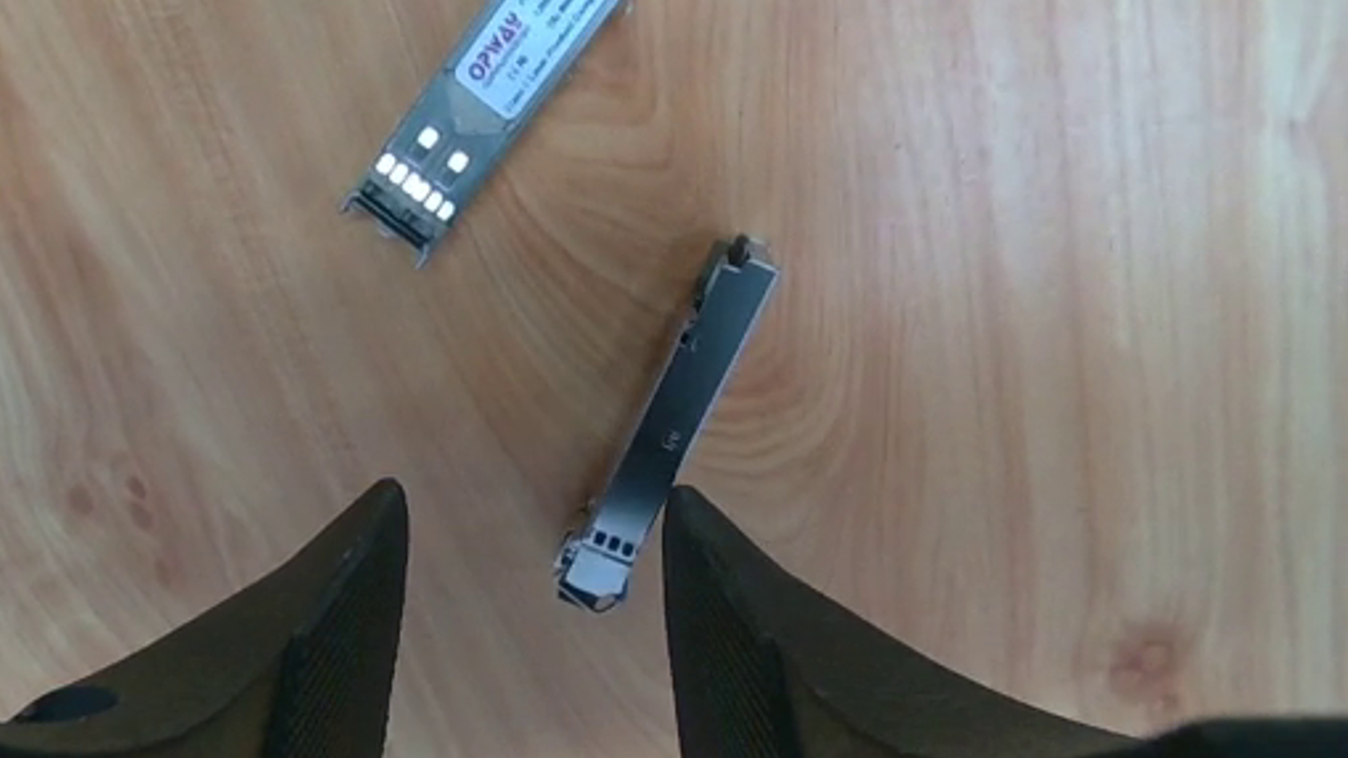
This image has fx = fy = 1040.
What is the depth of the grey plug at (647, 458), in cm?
15.1
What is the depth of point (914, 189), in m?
0.14
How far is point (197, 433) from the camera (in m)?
0.17
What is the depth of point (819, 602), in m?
0.10
